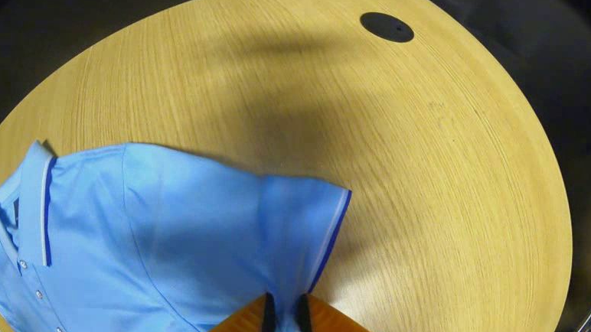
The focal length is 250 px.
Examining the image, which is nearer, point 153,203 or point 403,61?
point 153,203

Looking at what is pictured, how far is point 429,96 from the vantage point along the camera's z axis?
158mm

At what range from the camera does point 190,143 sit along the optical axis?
146 mm

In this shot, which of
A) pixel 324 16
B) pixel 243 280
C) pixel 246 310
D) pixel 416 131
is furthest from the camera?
pixel 324 16

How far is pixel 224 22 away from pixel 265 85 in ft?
0.31

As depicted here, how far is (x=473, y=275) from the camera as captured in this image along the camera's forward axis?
12.5cm

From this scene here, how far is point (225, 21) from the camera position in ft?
0.57

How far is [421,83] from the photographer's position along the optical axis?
0.16m

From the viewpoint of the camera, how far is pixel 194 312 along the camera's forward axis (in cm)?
11.6

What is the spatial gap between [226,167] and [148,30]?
19.3 cm

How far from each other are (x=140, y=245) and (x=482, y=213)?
0.781 ft

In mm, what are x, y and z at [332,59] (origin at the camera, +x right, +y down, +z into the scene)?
(27, -88, 162)

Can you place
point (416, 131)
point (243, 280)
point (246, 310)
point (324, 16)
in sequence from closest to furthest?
point (246, 310) → point (243, 280) → point (416, 131) → point (324, 16)

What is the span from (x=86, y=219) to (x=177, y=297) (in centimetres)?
9.5

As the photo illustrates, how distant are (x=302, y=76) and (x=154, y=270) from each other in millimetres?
173

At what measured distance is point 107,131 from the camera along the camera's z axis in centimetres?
14.8

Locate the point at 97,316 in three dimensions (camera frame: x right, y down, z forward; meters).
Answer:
(-0.152, 0.126, 0.106)

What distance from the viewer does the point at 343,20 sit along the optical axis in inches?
6.91

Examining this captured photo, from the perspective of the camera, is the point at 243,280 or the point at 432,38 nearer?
the point at 243,280

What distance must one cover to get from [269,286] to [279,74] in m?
0.15

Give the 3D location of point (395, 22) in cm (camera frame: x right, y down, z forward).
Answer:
(9.5, -15.6, 18.0)

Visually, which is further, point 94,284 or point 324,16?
point 324,16

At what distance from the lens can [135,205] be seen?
0.14 meters
